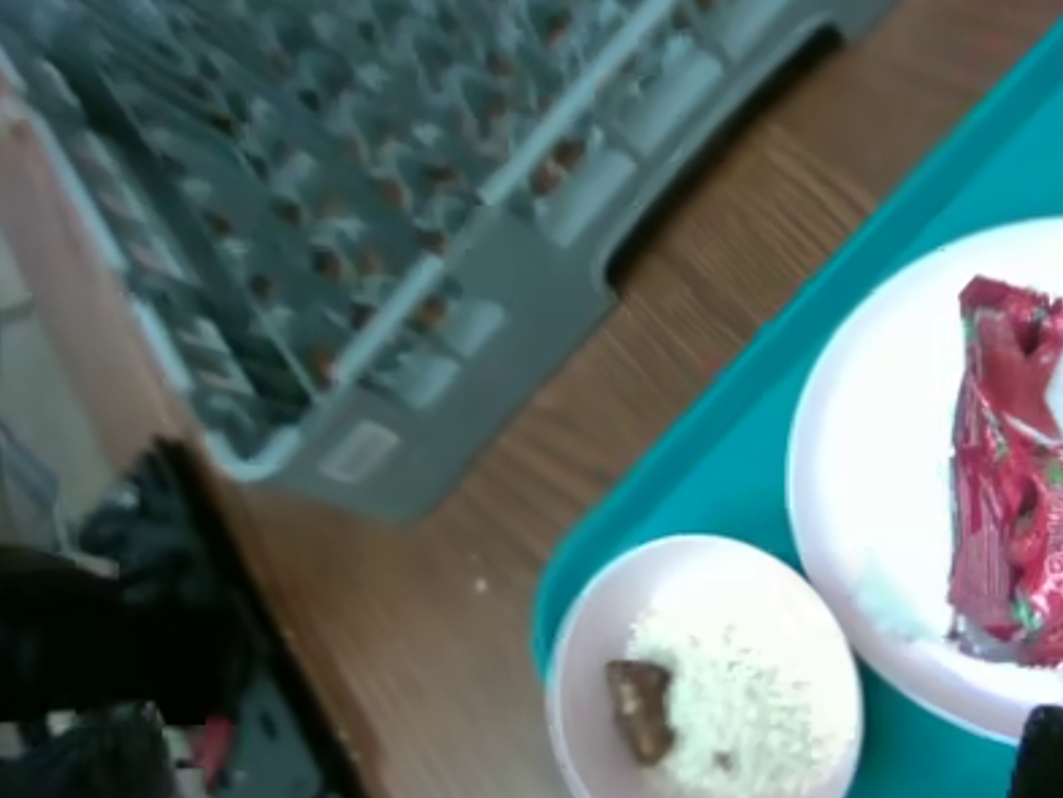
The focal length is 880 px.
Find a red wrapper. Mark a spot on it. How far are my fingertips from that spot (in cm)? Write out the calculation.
Where the fingertips would meet: at (585, 751), depth ~ 9.5 cm
Red wrapper: at (1037, 599), depth ~ 26.5 cm
Forward = object depth - fingertip depth = 26.5 - 9.5 = 17.0 cm
Right of the fingertips ~ 13.7 cm
Down from the fingertips ~ 1.7 cm
Straight-line distance = sqrt(forward**2 + right**2 + down**2) = sqrt(17.0**2 + 13.7**2 + 1.7**2) = 21.9 cm
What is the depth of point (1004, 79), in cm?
33.6
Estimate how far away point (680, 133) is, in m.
0.363
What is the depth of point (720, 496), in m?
0.370
